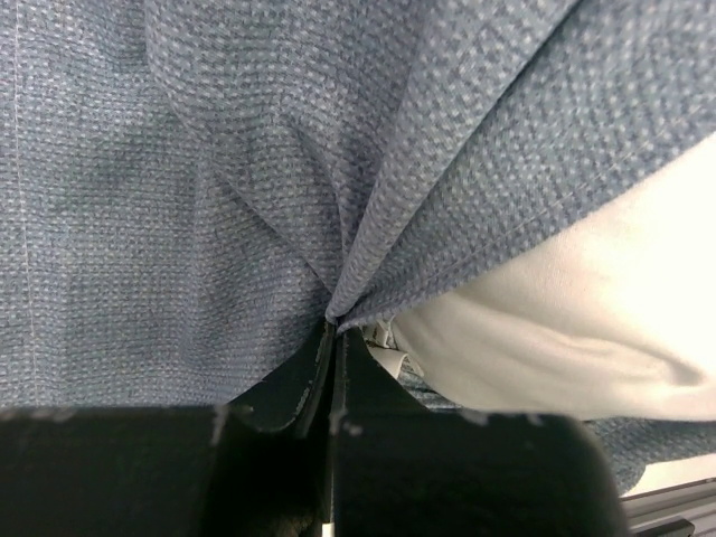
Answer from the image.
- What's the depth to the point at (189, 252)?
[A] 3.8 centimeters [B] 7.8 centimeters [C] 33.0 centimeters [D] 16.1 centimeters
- [D]
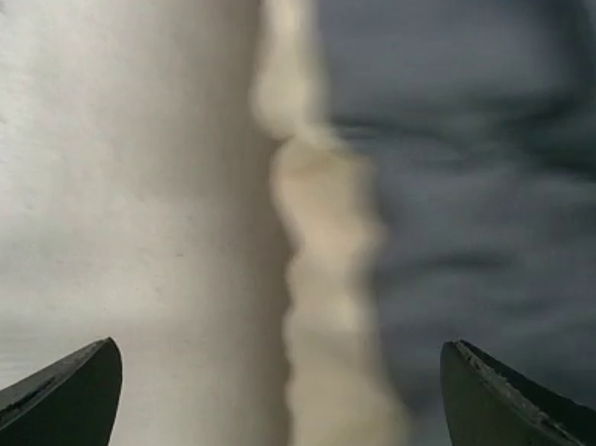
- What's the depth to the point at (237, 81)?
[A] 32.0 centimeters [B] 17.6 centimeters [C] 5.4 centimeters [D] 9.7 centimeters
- [A]
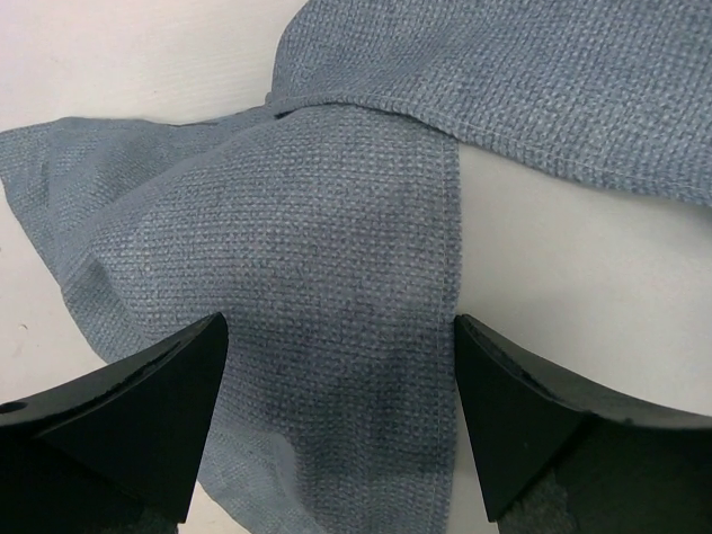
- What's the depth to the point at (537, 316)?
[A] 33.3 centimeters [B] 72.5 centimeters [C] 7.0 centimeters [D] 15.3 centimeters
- [D]
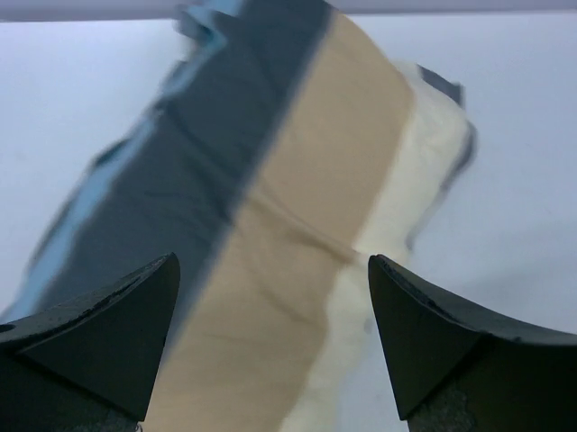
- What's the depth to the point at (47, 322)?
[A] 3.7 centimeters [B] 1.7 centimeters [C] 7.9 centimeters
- [C]
